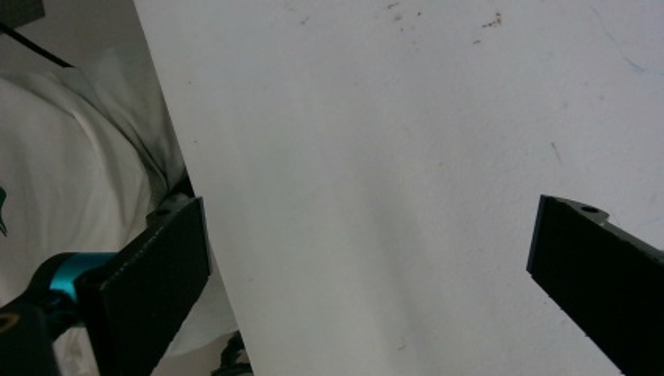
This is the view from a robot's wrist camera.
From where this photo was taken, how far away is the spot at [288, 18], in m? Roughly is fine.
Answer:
0.25 m
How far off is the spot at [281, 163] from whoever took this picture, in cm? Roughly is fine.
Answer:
24 cm
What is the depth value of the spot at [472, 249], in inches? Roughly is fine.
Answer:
9 in
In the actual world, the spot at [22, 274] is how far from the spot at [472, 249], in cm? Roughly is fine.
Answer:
35 cm
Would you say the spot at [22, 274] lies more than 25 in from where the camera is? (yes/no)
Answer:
no
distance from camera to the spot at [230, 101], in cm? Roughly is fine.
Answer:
25 cm
